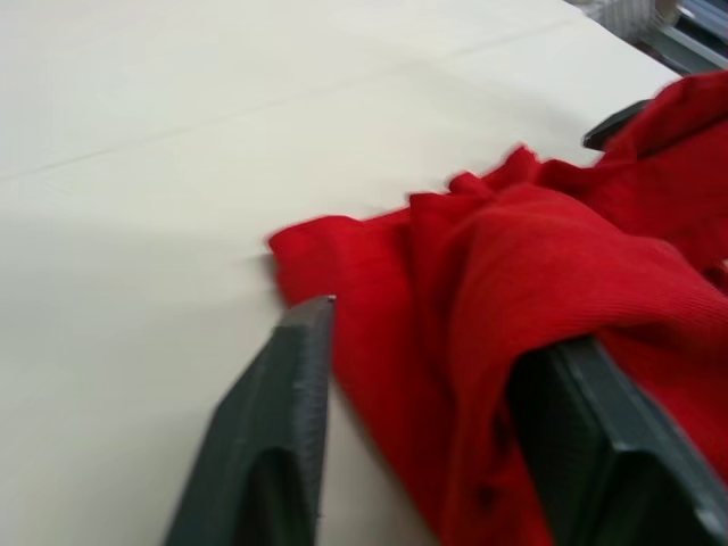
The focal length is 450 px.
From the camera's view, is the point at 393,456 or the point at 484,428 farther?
the point at 393,456

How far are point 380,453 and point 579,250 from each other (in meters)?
0.064

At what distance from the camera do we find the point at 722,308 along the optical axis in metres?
0.074

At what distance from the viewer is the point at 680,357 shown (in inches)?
3.08

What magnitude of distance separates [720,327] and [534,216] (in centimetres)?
3.6

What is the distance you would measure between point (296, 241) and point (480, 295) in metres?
0.073

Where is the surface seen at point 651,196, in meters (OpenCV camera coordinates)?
(0.109, -0.029, 0.167)

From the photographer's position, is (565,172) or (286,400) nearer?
(286,400)

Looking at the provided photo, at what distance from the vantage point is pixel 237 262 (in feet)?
0.431

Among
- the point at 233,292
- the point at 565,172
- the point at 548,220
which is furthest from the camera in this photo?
the point at 565,172

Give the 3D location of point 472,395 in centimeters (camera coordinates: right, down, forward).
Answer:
(1.8, 2.0, 7.2)

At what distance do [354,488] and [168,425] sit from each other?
0.138ft

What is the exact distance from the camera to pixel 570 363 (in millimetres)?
63

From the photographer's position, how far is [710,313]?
0.073 meters

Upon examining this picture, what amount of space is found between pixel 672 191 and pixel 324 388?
0.523 ft

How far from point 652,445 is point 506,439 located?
0.025 m

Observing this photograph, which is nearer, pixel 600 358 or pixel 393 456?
pixel 600 358

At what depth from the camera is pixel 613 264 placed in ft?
0.247

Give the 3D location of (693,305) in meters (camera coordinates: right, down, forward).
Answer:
(0.055, 0.006, 0.073)

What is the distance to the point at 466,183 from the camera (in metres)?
0.168

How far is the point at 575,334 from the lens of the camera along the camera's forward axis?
2.62 inches

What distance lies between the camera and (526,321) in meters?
0.068

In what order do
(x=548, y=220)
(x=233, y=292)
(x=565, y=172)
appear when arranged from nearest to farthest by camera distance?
(x=548, y=220), (x=233, y=292), (x=565, y=172)
